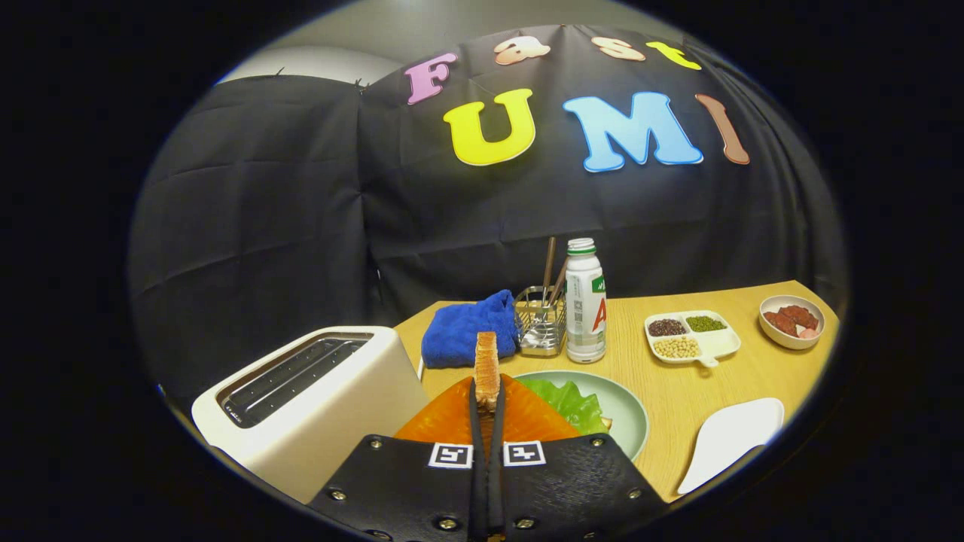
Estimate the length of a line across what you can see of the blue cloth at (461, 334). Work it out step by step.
Real span ≈ 17.0 cm
Edges: (422, 346), (514, 320)
Span in the image = √((514 - 422)² + (346 - 320)²) = 96 px
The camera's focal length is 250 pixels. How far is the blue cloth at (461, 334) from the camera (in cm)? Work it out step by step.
Depth = focal length · real span / span in the image = 250 · 17.0 / 96 = 44.3 cm
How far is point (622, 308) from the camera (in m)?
0.523
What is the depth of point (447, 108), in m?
0.655
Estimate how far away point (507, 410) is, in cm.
9.7
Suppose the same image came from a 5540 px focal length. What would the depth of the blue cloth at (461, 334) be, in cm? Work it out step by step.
Depth = focal length · real span / span in the image = 5540 · 17.0 / 96 = 981.0 cm
